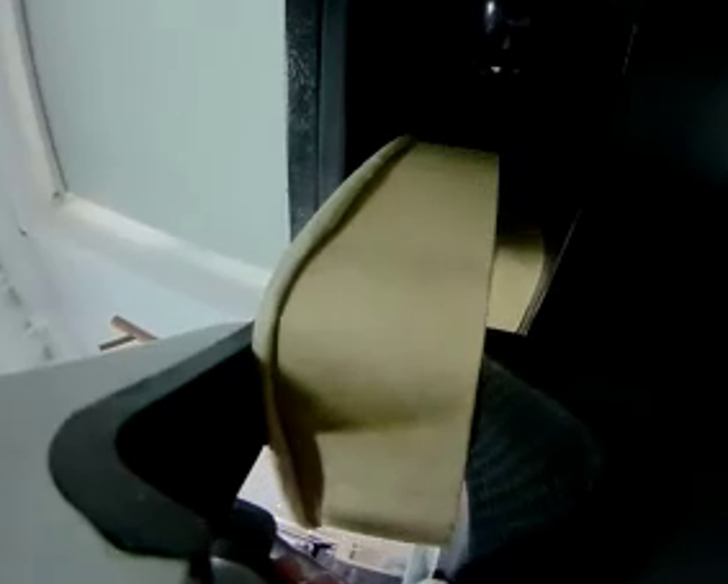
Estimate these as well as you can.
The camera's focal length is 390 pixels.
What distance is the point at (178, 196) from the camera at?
About 1221 millimetres.
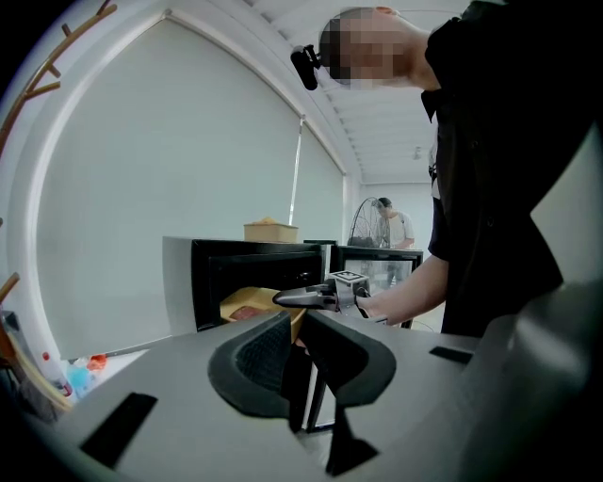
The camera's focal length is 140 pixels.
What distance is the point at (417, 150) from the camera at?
About 1928 millimetres.
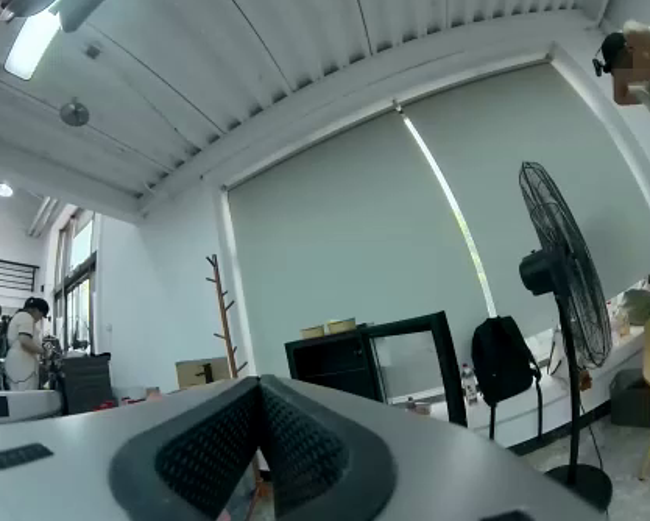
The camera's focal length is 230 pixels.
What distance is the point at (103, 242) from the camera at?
About 2441 millimetres.
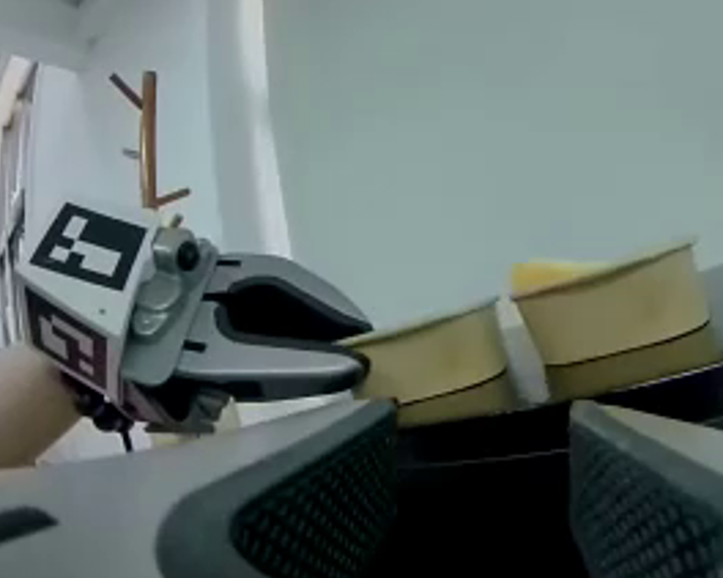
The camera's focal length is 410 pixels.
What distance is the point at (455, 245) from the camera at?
About 905 millimetres.
